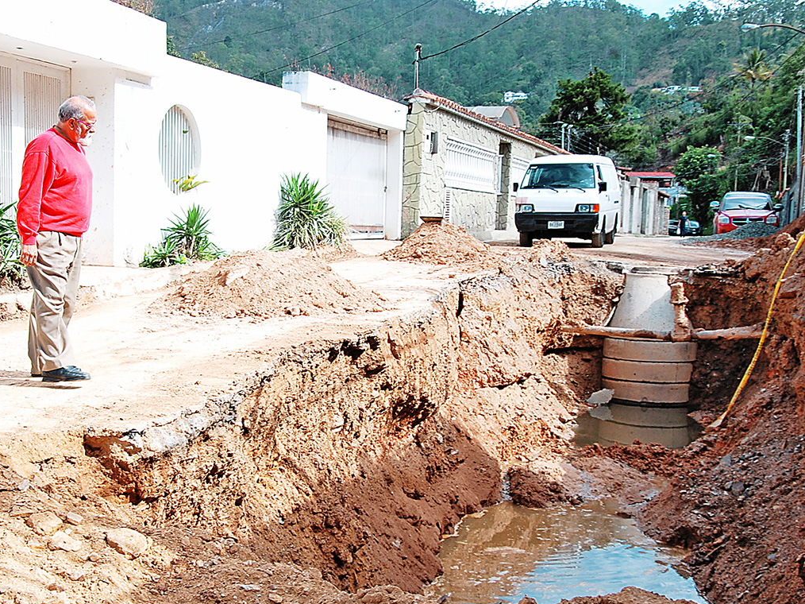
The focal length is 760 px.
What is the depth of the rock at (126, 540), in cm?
320.7
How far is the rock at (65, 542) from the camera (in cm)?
304.1
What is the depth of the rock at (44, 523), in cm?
309.8
